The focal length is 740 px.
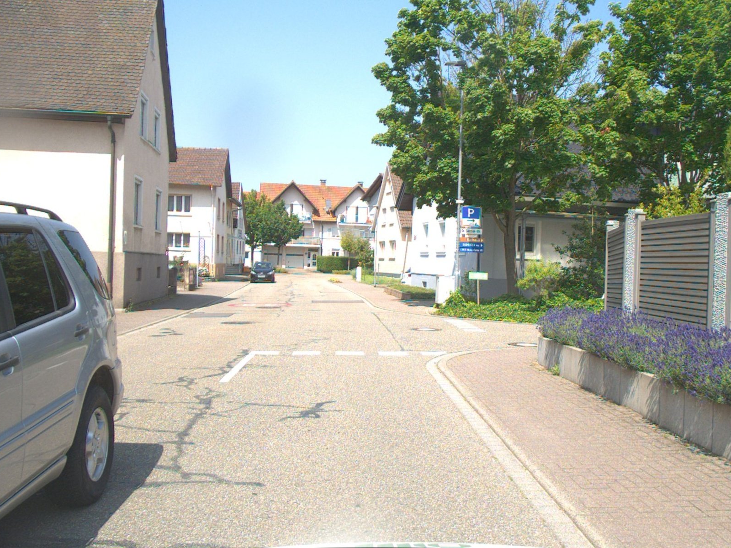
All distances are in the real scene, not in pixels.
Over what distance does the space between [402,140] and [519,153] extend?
166 inches

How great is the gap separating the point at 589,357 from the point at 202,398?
4.62 metres

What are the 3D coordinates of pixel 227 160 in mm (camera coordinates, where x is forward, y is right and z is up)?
(52876, -9909, 7735)

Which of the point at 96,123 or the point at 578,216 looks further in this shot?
the point at 578,216

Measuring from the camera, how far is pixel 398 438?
21.4 feet

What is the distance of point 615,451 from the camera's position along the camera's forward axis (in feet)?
19.6

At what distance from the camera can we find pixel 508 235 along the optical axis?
83.4ft

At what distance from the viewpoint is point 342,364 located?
11.2 m

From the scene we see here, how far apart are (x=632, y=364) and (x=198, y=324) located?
13.0 m

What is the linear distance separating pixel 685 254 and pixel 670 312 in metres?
0.69

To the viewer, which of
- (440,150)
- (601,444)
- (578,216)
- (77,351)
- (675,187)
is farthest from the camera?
(578,216)

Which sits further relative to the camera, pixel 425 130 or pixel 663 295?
pixel 425 130

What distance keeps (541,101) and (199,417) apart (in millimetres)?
16080

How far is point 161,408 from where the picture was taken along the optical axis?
7.73m

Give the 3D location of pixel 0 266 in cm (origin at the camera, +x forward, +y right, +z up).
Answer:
(383, -188, 4)

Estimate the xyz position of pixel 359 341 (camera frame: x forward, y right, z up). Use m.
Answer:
(14.50, -0.11, -1.27)

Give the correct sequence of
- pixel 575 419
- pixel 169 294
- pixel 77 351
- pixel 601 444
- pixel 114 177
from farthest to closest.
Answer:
pixel 169 294 > pixel 114 177 > pixel 575 419 > pixel 601 444 > pixel 77 351

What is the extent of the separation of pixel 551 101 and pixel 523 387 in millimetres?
13785

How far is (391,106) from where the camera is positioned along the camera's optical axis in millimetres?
24993

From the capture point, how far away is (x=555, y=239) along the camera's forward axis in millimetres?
31465

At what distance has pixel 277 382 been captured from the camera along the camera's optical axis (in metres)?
9.59

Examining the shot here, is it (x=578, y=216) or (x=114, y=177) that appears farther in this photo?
(x=578, y=216)

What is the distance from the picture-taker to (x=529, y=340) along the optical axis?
15507mm
